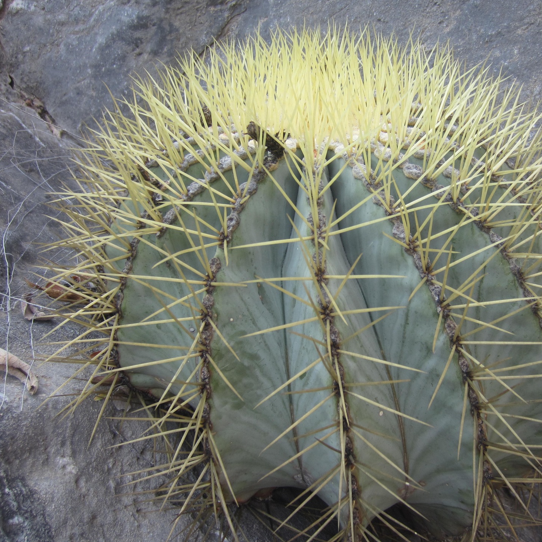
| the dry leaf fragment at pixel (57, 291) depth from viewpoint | 334 mm. |
